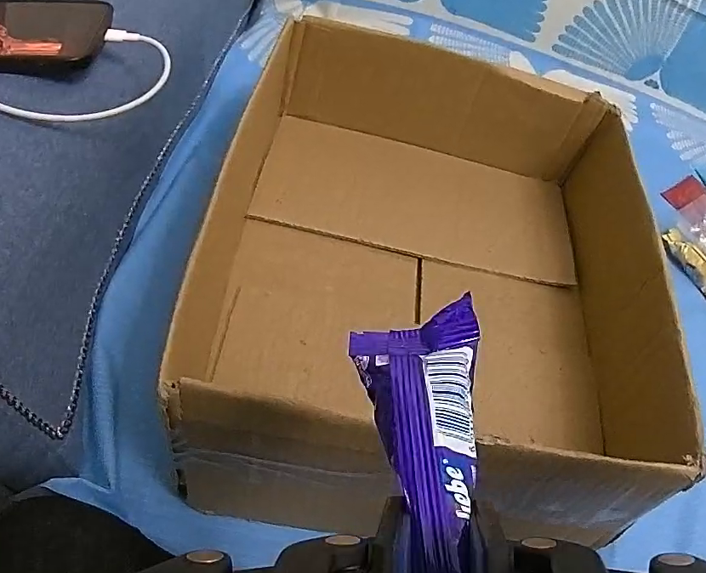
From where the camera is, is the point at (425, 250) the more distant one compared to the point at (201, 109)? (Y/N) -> N
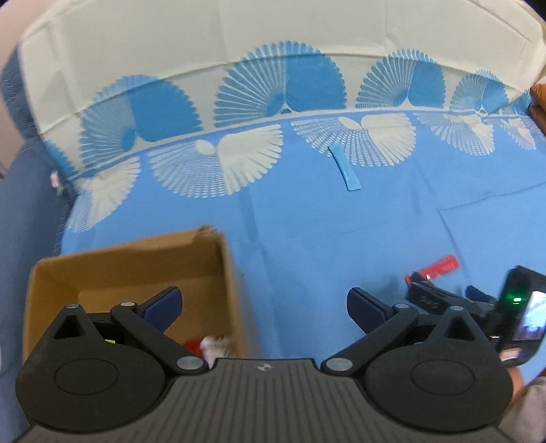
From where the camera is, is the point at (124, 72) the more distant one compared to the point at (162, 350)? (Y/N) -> Y
